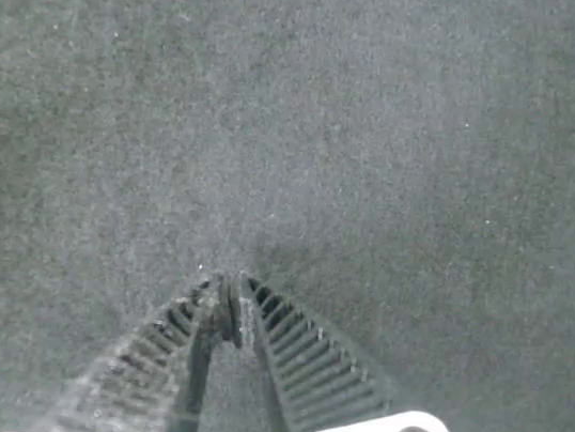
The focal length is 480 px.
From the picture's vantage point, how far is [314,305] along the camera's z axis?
13.9cm

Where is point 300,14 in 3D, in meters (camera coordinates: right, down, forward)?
(0.004, -0.058, 0.142)

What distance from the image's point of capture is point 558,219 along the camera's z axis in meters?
0.14

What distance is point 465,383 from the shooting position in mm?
142

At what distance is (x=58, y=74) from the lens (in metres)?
0.14

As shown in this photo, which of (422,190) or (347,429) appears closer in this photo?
(347,429)

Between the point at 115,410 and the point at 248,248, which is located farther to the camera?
the point at 248,248

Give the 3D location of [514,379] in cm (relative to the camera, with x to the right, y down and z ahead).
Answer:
(6.5, 4.7, 14.3)

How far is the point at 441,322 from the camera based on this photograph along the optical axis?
0.465ft

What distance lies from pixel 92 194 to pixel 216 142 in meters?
0.04

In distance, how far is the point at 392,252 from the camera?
14.1cm

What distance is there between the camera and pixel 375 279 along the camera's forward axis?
0.462 feet

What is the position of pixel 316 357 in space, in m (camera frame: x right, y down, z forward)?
(0.006, 0.029, 0.098)

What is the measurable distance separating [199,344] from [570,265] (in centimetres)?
11.0

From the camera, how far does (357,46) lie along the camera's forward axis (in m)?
0.14

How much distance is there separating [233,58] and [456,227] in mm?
81

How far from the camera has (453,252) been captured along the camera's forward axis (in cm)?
14.3

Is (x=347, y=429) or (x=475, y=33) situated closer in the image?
(x=347, y=429)

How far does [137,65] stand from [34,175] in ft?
0.14

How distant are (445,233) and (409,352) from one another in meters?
0.04

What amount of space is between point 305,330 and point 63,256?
7.5cm
